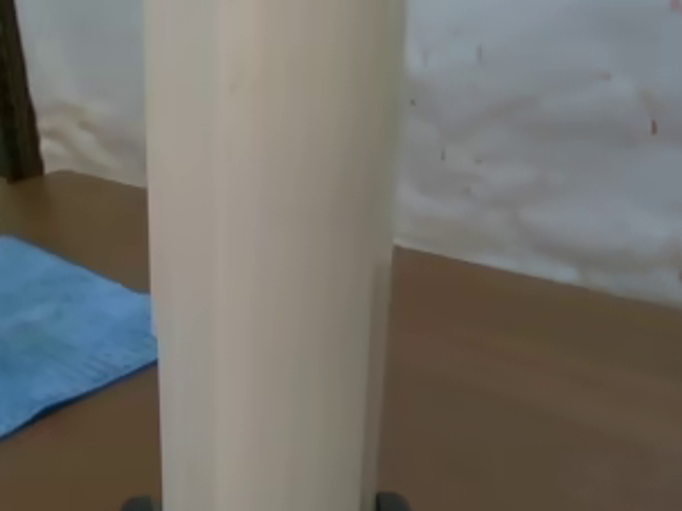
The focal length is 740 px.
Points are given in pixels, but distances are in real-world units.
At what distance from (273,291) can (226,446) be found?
0.054 feet

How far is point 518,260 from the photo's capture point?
1.796 feet

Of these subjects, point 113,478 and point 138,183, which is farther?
point 138,183

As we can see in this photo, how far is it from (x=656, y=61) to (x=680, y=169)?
2.58 inches

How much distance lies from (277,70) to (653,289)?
0.478 meters

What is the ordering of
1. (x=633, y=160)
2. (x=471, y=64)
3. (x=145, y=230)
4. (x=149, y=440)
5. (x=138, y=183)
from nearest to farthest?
(x=149, y=440) < (x=633, y=160) < (x=471, y=64) < (x=145, y=230) < (x=138, y=183)

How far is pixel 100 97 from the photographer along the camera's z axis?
2.654 feet

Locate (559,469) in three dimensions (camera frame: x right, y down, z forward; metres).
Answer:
(0.100, 0.099, 0.349)

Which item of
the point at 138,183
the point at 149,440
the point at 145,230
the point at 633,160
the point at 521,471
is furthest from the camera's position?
the point at 138,183

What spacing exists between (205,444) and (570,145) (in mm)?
467

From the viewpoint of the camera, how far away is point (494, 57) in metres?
0.517

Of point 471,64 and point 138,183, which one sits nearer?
point 471,64

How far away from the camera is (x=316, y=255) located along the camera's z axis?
6.6 centimetres

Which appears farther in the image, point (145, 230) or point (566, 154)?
point (145, 230)

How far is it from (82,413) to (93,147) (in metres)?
0.512

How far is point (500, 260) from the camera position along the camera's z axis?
0.557 m

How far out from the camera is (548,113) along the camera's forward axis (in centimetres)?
50.4

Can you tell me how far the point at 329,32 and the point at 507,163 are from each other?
0.486 m

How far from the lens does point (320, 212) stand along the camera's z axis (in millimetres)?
66

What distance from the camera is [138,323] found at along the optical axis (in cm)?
49.7

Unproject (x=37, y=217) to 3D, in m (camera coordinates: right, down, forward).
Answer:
(-0.315, -0.040, 0.735)

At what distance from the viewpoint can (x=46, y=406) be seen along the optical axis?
0.406m

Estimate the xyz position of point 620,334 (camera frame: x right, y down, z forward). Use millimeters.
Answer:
(166, 48, 461)
